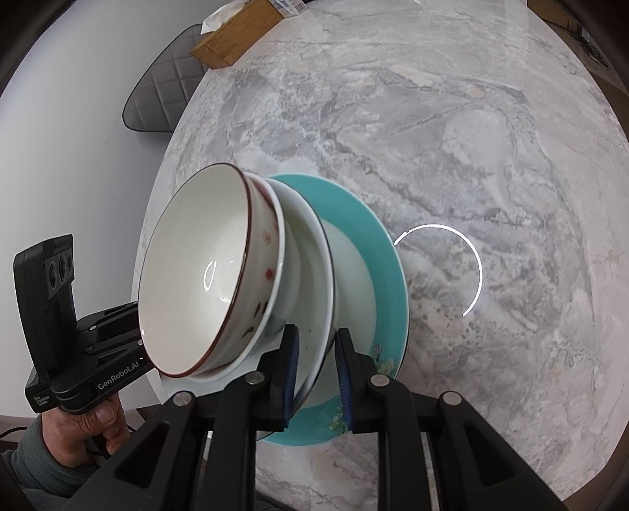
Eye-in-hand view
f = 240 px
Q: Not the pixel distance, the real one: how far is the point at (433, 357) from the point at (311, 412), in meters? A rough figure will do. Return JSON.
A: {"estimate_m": 0.09}
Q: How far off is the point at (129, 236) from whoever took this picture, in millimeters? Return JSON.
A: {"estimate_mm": 689}
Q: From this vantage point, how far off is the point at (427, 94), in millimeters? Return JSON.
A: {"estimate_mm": 166}
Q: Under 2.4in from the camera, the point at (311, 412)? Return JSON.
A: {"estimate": false}
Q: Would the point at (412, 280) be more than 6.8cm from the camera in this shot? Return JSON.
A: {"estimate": true}
